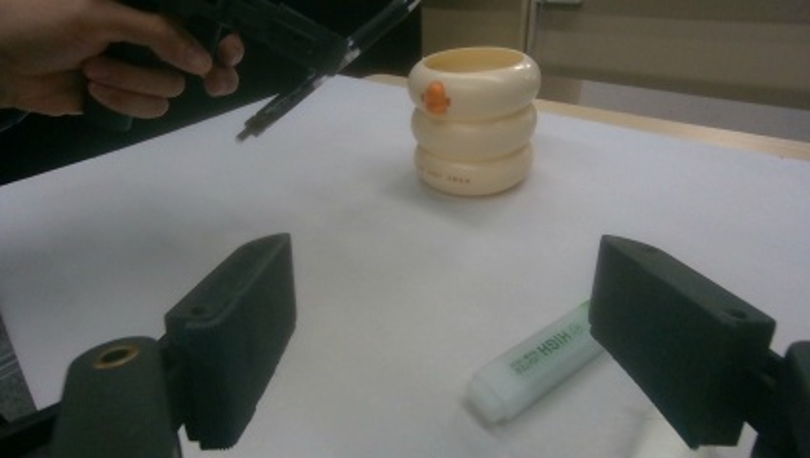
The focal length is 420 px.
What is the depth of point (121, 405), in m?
0.05
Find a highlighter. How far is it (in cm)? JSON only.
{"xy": [507, 386], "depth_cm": 18.3}
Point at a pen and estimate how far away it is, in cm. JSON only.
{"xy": [287, 100], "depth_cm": 25.8}
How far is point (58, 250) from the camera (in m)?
0.33
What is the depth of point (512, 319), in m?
0.23
